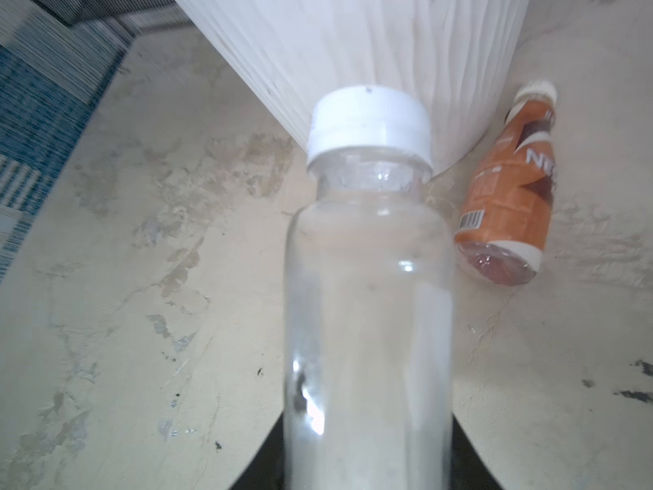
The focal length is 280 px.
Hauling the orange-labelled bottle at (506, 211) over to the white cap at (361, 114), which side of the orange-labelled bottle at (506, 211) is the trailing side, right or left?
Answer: Right.
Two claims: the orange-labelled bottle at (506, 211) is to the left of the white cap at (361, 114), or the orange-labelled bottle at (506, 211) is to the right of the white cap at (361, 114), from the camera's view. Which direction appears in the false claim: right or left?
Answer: Left.
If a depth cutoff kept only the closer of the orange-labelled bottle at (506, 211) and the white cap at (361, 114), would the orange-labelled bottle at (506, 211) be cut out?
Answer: Yes.
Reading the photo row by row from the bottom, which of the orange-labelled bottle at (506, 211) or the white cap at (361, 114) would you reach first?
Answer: The orange-labelled bottle.
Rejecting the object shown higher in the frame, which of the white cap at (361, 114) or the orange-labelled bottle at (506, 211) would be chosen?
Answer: The orange-labelled bottle.
